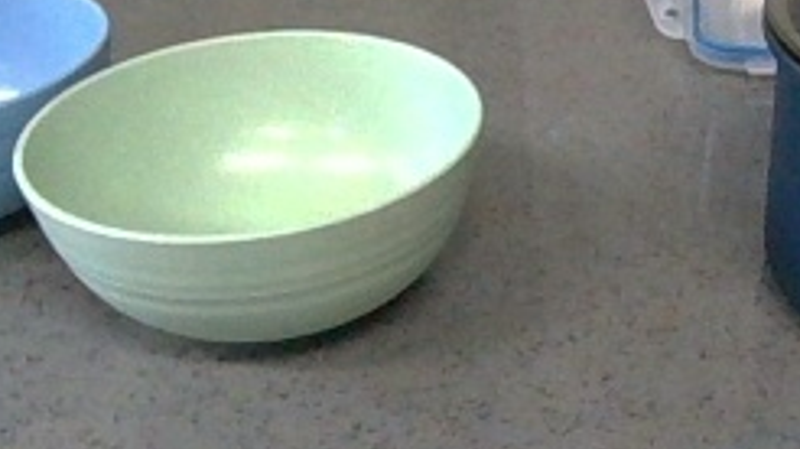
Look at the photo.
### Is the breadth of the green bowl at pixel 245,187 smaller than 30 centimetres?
Yes

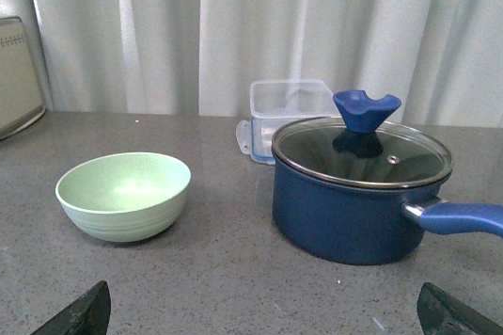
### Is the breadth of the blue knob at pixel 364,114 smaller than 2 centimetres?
No

